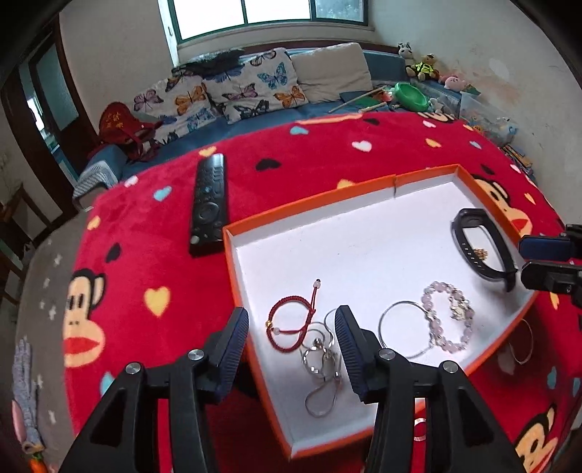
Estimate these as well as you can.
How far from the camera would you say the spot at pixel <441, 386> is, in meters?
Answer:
0.056
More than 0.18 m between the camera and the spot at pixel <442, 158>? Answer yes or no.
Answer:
yes
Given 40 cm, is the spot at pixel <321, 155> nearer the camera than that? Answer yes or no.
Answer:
yes
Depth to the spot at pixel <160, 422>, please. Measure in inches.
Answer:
4.8
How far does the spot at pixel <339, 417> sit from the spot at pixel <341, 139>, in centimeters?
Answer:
34.9
